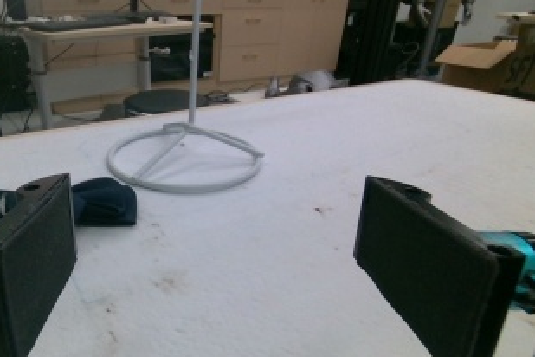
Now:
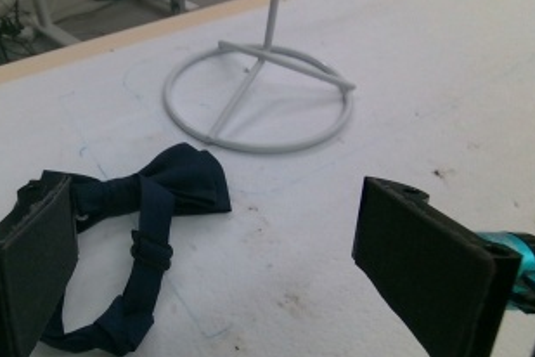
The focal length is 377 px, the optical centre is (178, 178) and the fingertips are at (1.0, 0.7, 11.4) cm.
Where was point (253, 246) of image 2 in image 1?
[147, 248]
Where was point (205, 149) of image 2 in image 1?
[127, 185]
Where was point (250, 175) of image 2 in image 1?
[160, 205]
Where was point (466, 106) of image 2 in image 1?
[354, 172]
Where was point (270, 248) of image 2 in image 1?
[161, 249]
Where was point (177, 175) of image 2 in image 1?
[96, 194]
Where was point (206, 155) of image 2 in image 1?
[126, 187]
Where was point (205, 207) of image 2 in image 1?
[112, 215]
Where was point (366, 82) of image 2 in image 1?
[276, 154]
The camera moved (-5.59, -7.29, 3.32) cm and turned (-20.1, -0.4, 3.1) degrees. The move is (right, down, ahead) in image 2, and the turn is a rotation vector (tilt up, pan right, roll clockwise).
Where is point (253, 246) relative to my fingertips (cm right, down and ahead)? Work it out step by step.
Match in image 1: (147, 248)
Lens distortion: small
Corrected for the turn = (147, 248) rotated by (20.1, 0.4, -3.1) degrees = (150, 116)
Parallax in y = 116 − 246 = -130 px
Pixels from centre = 116 − 178 = -62 px
Depth = (focal length × move down − pixels from centre × move ahead) ÷ parallax = (377 × (-7.29) − (-62) × 3.32) ÷ (-130) = (-2748.33 − (-205.84)) ÷ (-130) = -2542.49 ÷ (-130) = 19.6 cm
Right of the camera = (x − centre x) × depth ÷ focal length = (253 − 178) × 19.6 ÷ 377 = 3.9 cm
Down from the camera = (y − centre y) × depth ÷ focal length = (246 − 178) × 19.6 ÷ 377 = 3.5 cm
Offset = (right, down, depth) − fingertips = (3.9, 3.5, 19.6) − (1.0, 0.7, 11.4) = (2.9, 2.8, 8.2) cm
Between the fingers? no
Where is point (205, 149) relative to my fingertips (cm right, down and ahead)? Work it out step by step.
Match in image 1: (127, 185)
Lens distortion: small
Corrected for the turn = (127, 185) rotated by (20.1, 0.4, -3.1) degrees = (124, 51)
Parallax in y = 51 − 149 = -98 px
Pixels from centre = 51 − 178 = -127 px
Depth = (focal length × move down − pixels from centre × move ahead) ÷ parallax = (377 × (-7.29) − (-127) × 3.32) ÷ (-98) = (-2748.33 − (-421.64)) ÷ (-98) = -2326.69 ÷ (-98) = 23.7 cm
Right of the camera = (x − centre x) × depth ÷ focal length = (205 − 178) × 23.7 ÷ 377 = 1.7 cm
Down from the camera = (y − centre y) × depth ÷ focal length = (149 − 178) × 23.7 ÷ 377 = -1.8 cm
Offset = (right, down, depth) − fingertips = (1.7, -1.8, 23.7) − (1.0, 0.7, 11.4) = (0.7, -2.5, 12.3) cm
Between the fingers? no
